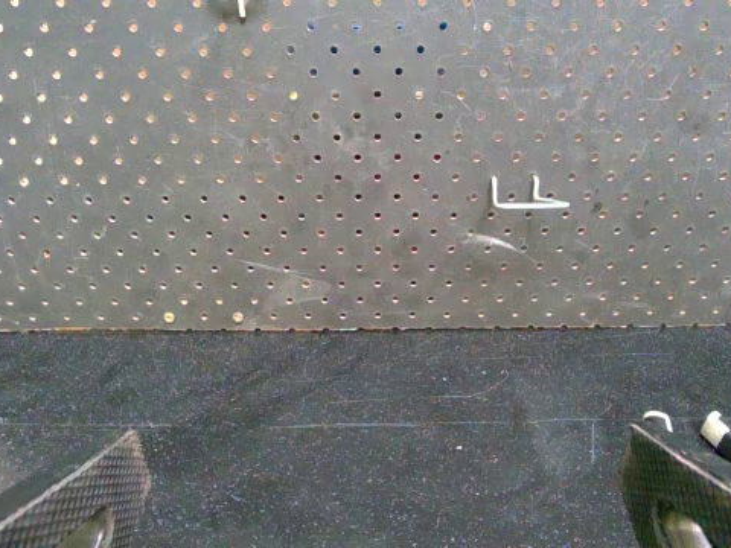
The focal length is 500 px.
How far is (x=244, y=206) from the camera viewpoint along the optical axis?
0.34 meters

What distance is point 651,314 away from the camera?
0.37 metres

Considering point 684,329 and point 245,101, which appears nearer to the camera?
point 245,101

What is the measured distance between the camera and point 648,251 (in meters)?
0.35

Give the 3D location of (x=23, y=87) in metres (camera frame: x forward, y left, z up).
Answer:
(0.301, 0.209, 0.114)

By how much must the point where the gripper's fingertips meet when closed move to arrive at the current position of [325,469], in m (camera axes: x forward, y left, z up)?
(0.174, 0.023, -0.071)

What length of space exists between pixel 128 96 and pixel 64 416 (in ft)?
0.66

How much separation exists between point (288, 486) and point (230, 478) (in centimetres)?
3.2

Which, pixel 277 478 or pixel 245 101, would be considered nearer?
pixel 277 478

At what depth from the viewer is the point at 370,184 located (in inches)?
12.93

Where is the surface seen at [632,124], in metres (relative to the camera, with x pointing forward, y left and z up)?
(0.311, -0.170, 0.096)

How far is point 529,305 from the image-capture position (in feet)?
1.21

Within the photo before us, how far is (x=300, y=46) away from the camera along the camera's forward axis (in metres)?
0.29

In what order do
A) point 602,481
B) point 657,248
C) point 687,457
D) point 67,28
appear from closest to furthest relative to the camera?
point 687,457 → point 602,481 → point 67,28 → point 657,248

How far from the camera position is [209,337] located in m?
0.37

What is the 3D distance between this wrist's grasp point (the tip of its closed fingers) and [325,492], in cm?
18.1

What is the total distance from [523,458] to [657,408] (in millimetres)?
100

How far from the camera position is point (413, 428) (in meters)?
0.29

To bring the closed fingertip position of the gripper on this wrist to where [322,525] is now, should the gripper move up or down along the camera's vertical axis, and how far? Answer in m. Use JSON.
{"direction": "down", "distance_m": 0.088}

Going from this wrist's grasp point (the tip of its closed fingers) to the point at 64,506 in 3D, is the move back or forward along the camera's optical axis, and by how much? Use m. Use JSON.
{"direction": "back", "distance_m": 0.018}

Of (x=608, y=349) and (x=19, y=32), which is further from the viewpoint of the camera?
(x=608, y=349)

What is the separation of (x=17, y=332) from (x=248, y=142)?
9.41 inches

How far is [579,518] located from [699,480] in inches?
8.02

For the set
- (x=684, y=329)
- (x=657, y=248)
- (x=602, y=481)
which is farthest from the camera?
(x=684, y=329)

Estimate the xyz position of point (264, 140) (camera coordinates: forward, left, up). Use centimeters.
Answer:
(31.6, 6.4, 8.5)

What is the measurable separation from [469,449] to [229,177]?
227 millimetres

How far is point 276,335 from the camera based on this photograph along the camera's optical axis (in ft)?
1.22
